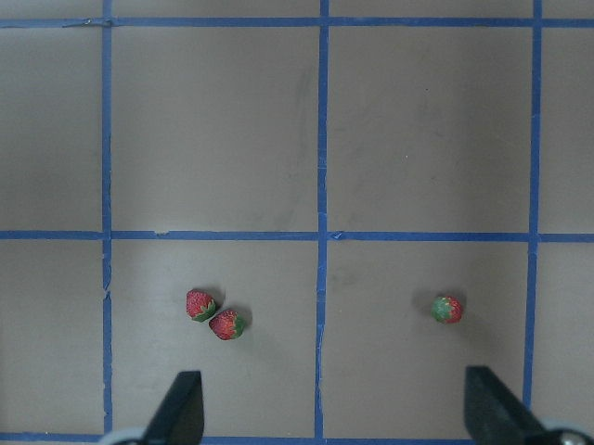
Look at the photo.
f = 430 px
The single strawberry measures 0.033 m across.
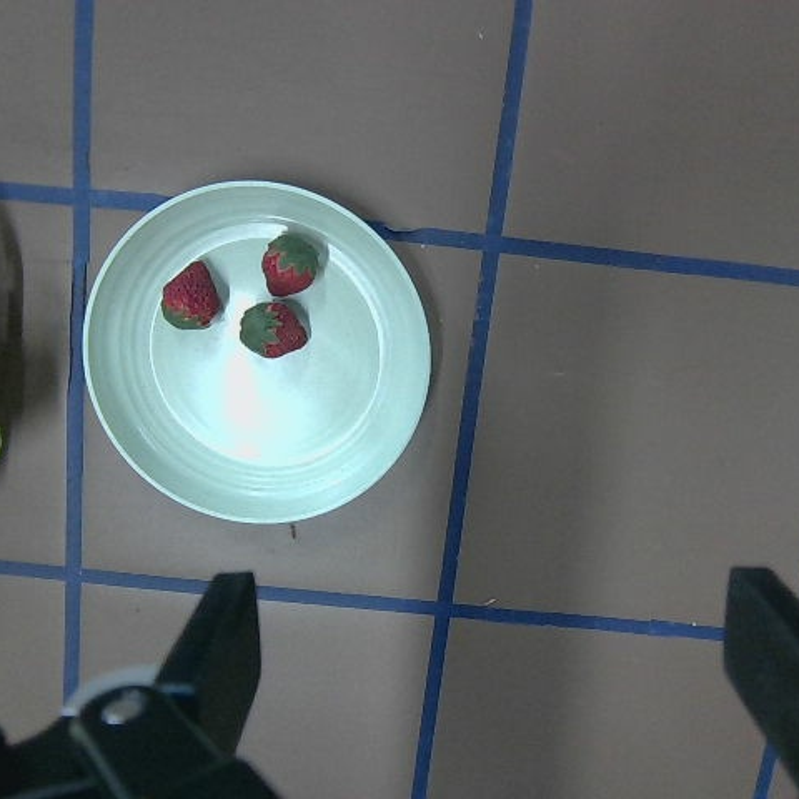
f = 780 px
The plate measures 0.198 m across.
